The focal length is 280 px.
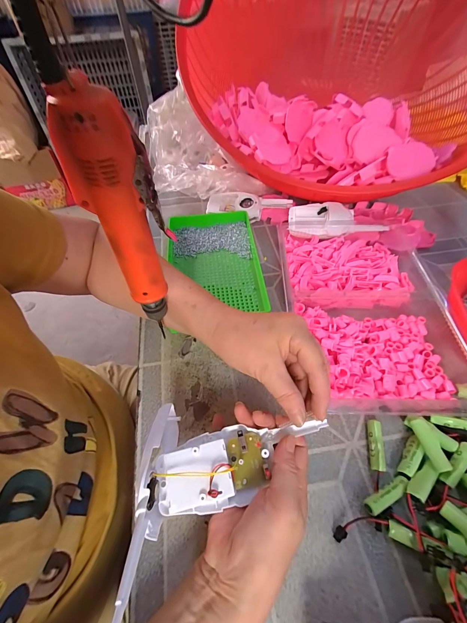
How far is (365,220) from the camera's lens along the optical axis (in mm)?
507

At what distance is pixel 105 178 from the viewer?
0.544 feet

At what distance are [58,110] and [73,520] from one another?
13.02 inches

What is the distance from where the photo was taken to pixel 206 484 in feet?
0.793

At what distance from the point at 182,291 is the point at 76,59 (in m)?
2.009

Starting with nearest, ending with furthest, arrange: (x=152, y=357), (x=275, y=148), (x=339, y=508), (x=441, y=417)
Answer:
1. (x=339, y=508)
2. (x=441, y=417)
3. (x=152, y=357)
4. (x=275, y=148)

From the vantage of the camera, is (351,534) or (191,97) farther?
(191,97)

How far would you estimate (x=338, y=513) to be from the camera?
0.272m

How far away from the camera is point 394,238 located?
1.637 ft

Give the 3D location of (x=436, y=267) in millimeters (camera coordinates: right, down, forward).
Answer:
(347, -75, 473)

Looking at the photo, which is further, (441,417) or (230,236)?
(230,236)

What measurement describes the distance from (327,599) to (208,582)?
0.109 meters

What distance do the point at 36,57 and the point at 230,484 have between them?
30.8 centimetres

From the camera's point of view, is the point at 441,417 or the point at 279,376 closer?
the point at 279,376

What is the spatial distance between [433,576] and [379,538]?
45mm

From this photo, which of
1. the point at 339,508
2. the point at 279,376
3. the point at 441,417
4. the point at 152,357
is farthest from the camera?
the point at 152,357

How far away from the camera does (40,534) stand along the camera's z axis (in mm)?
207

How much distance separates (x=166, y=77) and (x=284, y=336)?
9.151 feet

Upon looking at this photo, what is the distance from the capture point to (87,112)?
14.2cm

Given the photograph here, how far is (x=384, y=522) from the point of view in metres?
0.257

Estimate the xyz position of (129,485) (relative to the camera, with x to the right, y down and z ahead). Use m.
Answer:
(-0.126, 0.210, 0.334)

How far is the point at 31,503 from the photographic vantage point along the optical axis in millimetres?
206

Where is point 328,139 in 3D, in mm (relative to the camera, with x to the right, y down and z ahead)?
(164, -296, 475)
